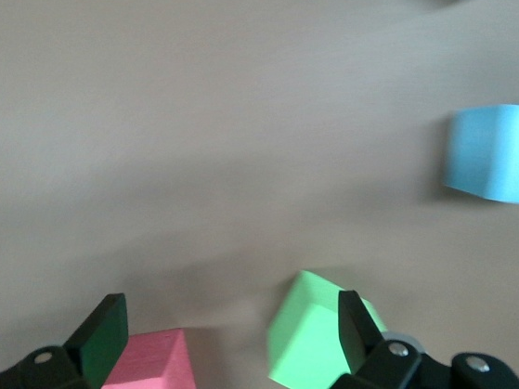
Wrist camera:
To tap the light blue block at (499, 161) on the edge nearest to the gripper, which edge should the gripper aim for, left or right as seen by the camera? Answer: left
In a 180-degree rotated copy of this photo, is the gripper to the right of the light blue block at (499, 161)? Answer: yes
If the pink block at (154, 361) were slid straight up to the top edge of the photo, would it still be in the left half? Answer: yes
To slip past the pink block at (154, 361) without contact, should the gripper travel along the right or left part of the frame? Answer: right
